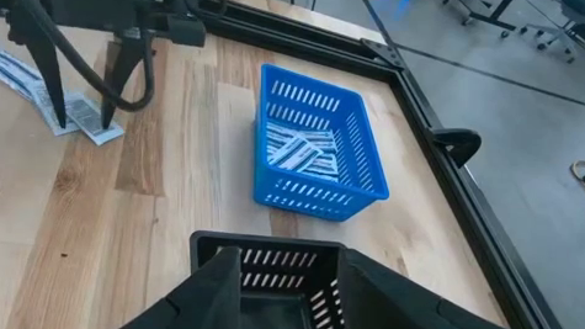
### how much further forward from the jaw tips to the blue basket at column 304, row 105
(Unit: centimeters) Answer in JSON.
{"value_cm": 34.5}

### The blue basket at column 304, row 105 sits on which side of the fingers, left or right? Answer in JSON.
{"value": "right"}

